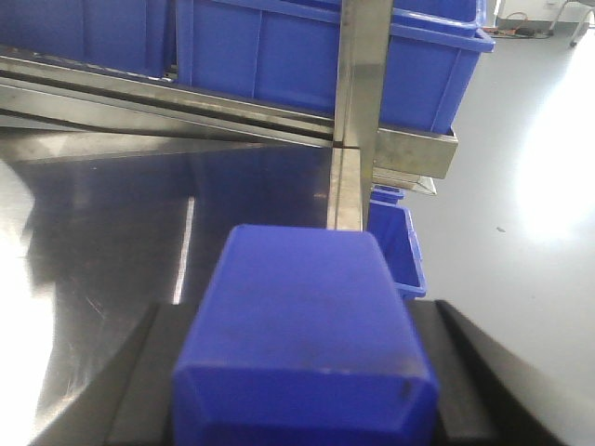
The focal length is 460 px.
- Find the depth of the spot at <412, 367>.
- 6.9 cm
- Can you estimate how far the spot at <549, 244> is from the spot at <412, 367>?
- 188.9 cm
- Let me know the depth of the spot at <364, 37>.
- 59.9 cm
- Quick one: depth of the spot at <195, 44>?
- 70.3 cm
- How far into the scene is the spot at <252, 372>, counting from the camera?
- 6.7 cm
